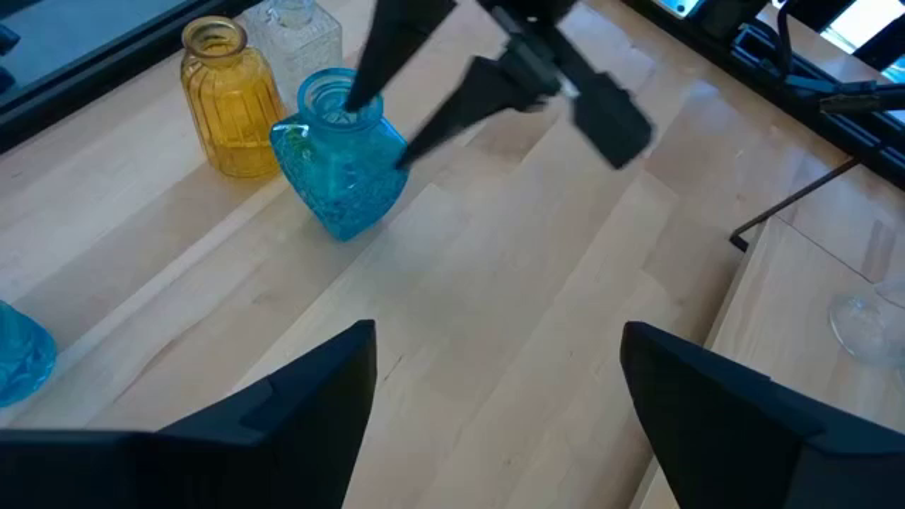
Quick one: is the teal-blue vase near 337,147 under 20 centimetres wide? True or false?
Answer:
true
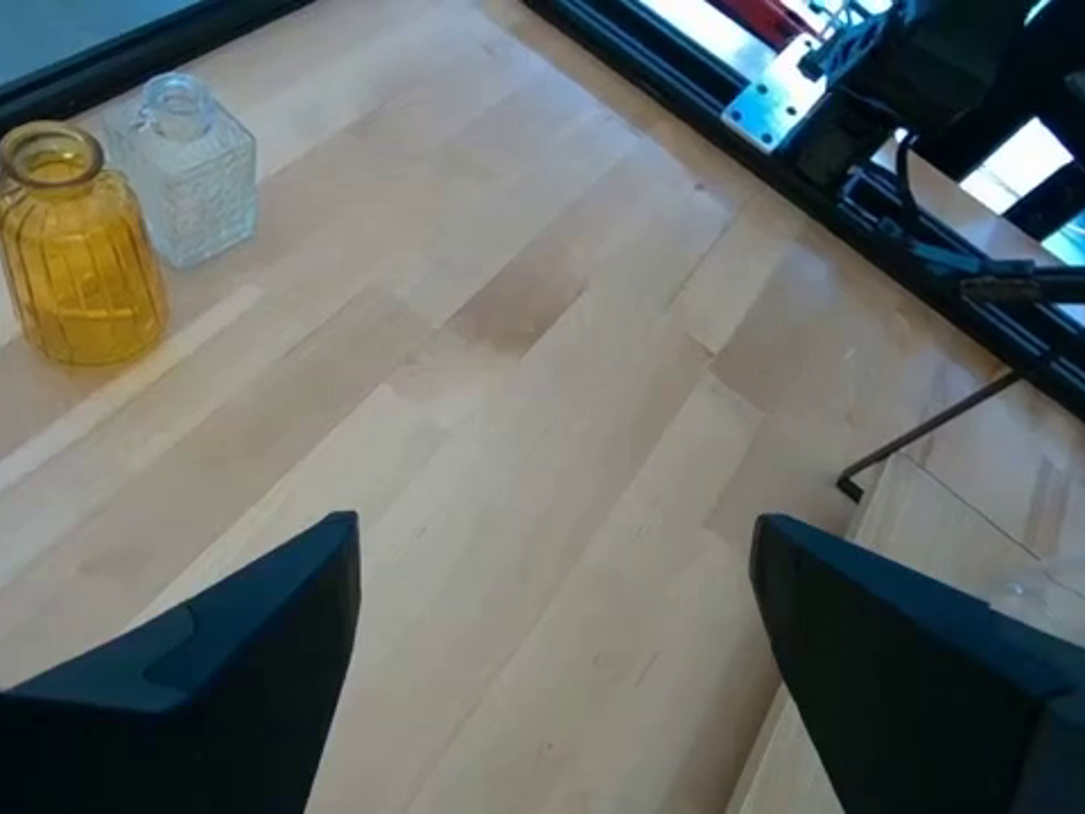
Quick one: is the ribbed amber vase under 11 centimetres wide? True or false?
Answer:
true
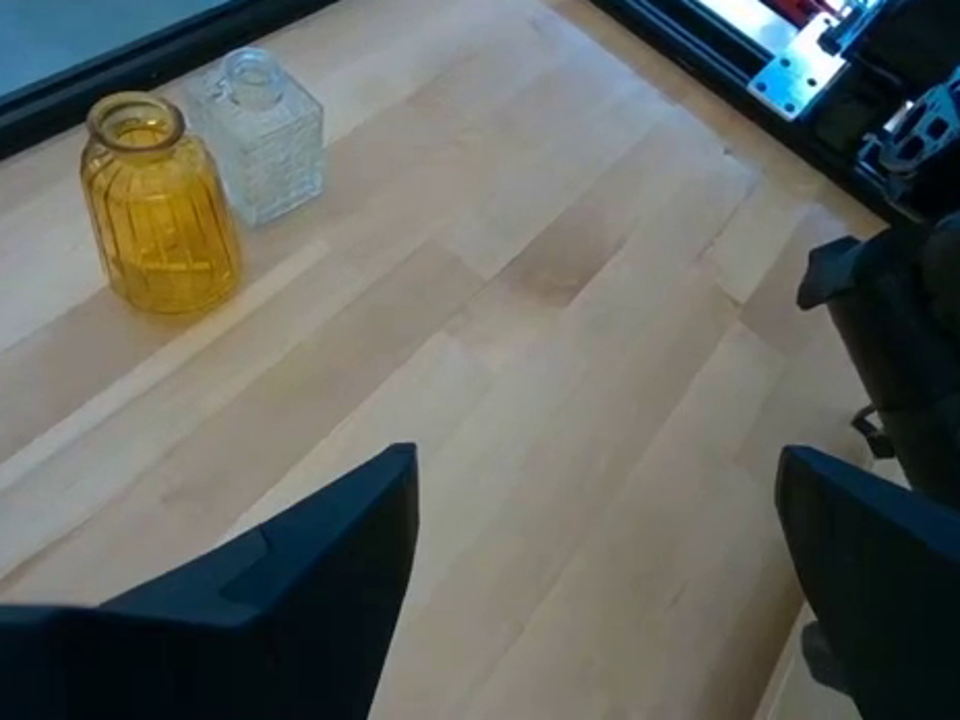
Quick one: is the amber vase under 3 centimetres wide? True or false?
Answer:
false
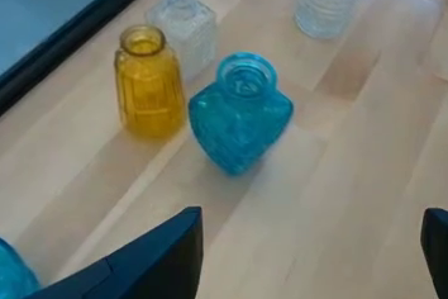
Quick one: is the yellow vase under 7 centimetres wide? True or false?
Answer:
true
